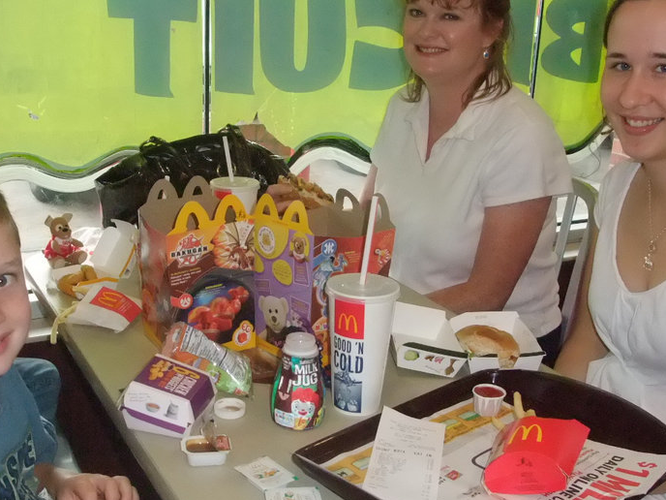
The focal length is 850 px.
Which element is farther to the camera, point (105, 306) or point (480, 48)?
point (480, 48)

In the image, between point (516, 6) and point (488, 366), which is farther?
point (516, 6)

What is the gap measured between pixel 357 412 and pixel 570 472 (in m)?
0.30

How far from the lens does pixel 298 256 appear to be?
1275 mm

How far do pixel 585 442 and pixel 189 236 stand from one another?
0.64 metres

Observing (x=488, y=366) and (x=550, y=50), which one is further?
(x=550, y=50)

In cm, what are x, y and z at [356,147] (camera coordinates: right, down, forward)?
(7, -32, 268)

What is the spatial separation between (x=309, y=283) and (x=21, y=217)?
4.24 feet

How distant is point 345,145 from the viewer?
8.71ft

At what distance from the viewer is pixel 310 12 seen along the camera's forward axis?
2.47m

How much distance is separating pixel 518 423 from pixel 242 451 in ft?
1.16

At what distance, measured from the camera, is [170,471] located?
3.43ft

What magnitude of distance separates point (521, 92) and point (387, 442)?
1.15 meters

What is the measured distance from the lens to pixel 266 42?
2.43 metres

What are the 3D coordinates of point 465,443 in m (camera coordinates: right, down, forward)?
(0.17, 0.26, 1.12)

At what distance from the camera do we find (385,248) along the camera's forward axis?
1.34 m

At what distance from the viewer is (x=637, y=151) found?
138cm

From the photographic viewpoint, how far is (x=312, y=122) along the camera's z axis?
2.58 metres

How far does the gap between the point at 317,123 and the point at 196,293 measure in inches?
52.5

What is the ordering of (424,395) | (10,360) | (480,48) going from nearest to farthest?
(10,360), (424,395), (480,48)

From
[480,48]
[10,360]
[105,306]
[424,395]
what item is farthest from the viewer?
[480,48]

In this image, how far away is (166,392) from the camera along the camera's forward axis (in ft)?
3.68

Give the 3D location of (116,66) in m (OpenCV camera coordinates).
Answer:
(-0.58, -0.49, 2.26)
